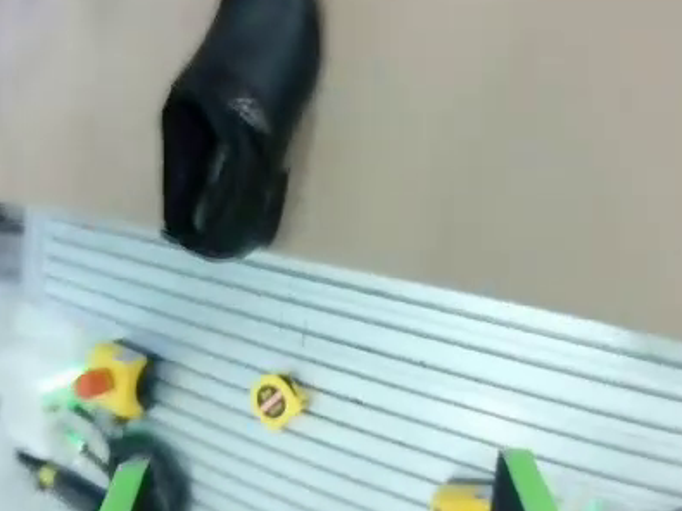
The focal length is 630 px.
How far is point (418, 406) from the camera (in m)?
0.632
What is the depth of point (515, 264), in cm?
43.2
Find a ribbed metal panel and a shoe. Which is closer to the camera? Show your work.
Ribbed metal panel: pixel (456, 384), depth ≈ 60.7 cm
Shoe: pixel (239, 99), depth ≈ 44.3 cm
Compare the depths: 44.3 < 60.7
Closer: shoe
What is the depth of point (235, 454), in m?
0.765
